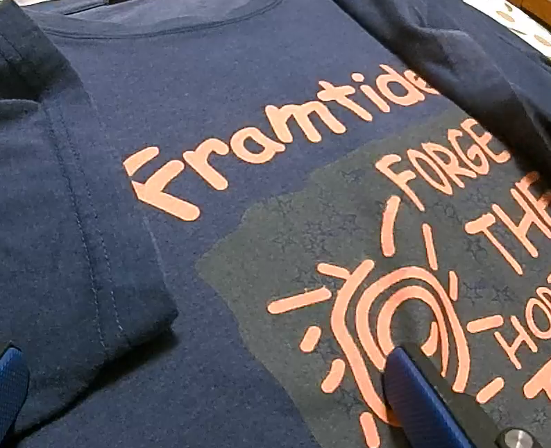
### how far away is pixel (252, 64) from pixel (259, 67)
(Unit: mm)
approx. 5 mm

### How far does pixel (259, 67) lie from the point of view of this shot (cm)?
approx. 20.8 cm

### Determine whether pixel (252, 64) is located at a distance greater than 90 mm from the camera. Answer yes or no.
yes

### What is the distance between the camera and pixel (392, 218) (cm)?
approx. 15.9 cm

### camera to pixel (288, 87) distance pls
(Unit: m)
approx. 0.200 m

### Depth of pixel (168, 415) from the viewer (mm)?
approx. 107 mm

